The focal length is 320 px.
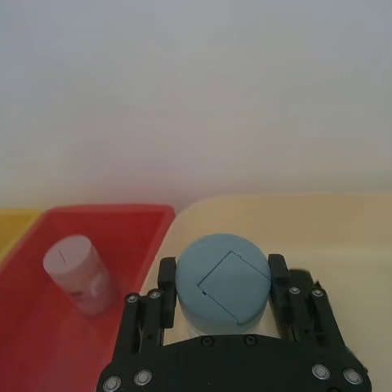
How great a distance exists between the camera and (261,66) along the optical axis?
0.308 m

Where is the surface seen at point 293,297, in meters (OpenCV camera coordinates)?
(0.044, 0.046, 0.143)

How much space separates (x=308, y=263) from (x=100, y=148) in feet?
0.991

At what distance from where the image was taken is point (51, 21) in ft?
1.134

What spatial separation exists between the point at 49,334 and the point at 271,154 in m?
0.317

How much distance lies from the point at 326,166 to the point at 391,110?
0.279 feet

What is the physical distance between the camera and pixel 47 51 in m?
0.370

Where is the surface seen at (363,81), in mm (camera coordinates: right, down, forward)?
(154, -105, 286)

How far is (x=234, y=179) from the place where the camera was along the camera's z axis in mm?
404

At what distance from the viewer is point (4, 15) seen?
35.2 centimetres

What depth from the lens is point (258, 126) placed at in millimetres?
348

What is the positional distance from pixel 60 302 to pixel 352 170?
0.368m

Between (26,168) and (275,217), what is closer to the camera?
(275,217)

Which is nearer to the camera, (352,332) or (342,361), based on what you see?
(342,361)

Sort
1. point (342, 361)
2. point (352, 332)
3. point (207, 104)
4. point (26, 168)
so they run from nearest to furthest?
point (342, 361) < point (352, 332) < point (207, 104) < point (26, 168)

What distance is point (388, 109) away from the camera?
0.293 meters

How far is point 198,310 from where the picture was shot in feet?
0.490
